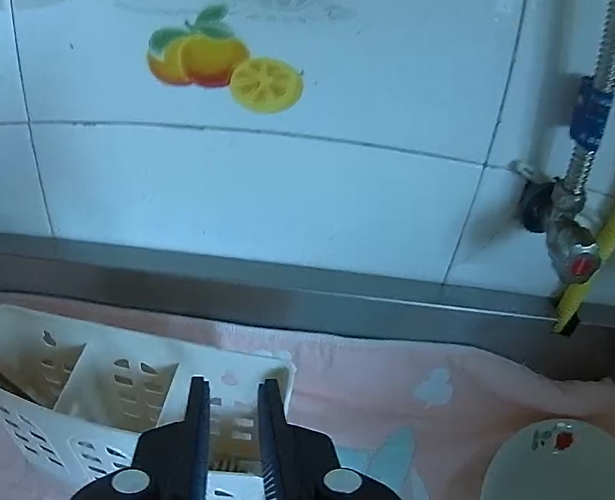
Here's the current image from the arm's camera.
- deeper object, pixel (x=533, y=399) vs the white caddy at (x=108, y=406): Pixel (x=533, y=399)
- pixel (x=418, y=160) distance from viewpoint: 12.3 inches
- pixel (x=574, y=205) observed depth: 11.0 inches
- pixel (x=600, y=288) camera depth: 14.5 inches
- pixel (x=533, y=399) distance from pixel (x=288, y=134): 12.2 inches
- pixel (x=534, y=376) vs pixel (x=474, y=151) farther: Pixel (x=534, y=376)
